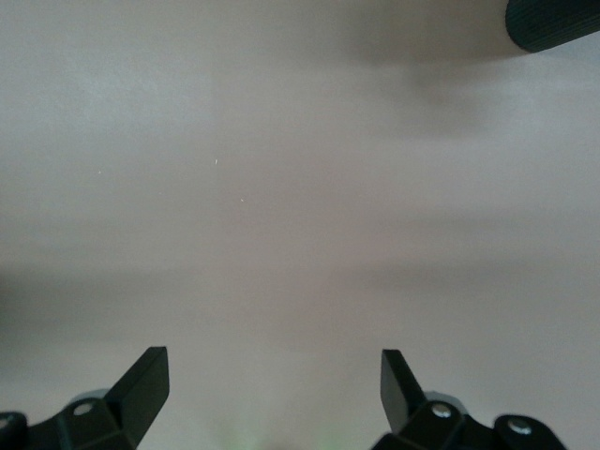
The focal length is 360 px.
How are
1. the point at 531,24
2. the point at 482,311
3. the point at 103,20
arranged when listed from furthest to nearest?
the point at 482,311
the point at 103,20
the point at 531,24

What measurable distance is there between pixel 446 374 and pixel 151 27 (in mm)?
705

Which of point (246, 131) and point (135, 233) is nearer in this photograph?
point (246, 131)

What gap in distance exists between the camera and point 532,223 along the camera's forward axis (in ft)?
1.82

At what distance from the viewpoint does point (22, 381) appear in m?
0.62

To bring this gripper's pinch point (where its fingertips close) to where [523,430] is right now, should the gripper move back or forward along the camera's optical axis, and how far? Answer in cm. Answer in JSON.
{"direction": "back", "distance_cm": 7.0}

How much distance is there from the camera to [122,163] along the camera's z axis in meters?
0.53

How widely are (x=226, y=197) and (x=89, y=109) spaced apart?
229 mm

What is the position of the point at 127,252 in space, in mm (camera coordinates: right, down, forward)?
(-274, 41, 564)

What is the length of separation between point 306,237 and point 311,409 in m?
0.31

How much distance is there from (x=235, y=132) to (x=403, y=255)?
0.32m

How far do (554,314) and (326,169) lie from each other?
44.7 cm

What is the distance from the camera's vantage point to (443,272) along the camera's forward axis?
574mm

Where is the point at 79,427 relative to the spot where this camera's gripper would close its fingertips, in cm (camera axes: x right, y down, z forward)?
(-5.1, -0.4, -6.4)

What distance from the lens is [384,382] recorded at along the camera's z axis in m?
0.15

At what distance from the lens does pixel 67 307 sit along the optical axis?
58.5cm

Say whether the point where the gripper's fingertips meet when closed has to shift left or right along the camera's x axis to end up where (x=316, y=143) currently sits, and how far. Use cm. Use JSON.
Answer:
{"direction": "right", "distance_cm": 3.1}

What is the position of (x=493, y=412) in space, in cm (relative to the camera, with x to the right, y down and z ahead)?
(33.9, 32.9, 63.6)

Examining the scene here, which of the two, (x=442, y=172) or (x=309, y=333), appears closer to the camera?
(x=442, y=172)

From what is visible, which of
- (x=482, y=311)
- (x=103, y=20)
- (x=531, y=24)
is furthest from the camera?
(x=482, y=311)

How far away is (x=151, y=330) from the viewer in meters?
0.60

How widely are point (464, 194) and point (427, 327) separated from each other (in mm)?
225

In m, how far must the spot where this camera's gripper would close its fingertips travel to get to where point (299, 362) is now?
0.48

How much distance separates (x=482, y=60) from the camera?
0.50m

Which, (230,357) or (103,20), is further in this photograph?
(230,357)

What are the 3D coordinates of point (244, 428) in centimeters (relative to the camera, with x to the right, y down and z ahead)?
(-10.4, 36.1, 64.3)

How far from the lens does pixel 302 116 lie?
20.38 inches
